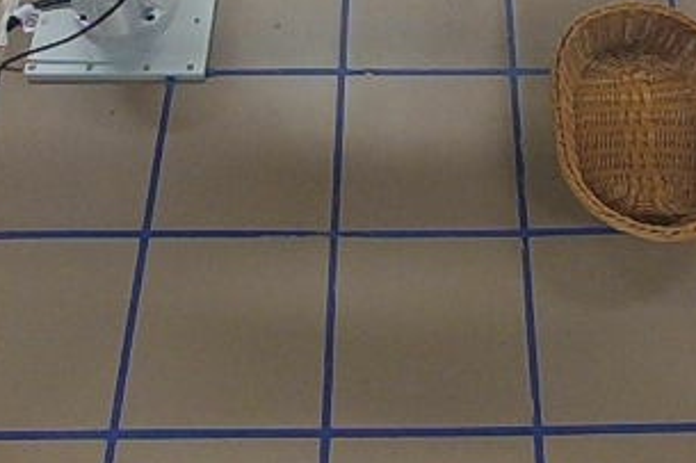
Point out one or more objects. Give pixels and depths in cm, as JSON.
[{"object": "wicker basket", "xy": [665, 156], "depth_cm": 109.6}]
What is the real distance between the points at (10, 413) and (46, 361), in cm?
6.5
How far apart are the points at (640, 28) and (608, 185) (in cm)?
23.8
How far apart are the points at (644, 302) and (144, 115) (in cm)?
70.0
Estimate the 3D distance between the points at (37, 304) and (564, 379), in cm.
63.7
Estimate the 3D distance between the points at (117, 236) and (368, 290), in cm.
32.6
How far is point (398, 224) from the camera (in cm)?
106.7
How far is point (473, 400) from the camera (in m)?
0.963
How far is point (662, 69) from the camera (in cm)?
116.1
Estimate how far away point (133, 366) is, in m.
0.982
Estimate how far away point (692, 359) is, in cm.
98.1
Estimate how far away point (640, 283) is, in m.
1.027
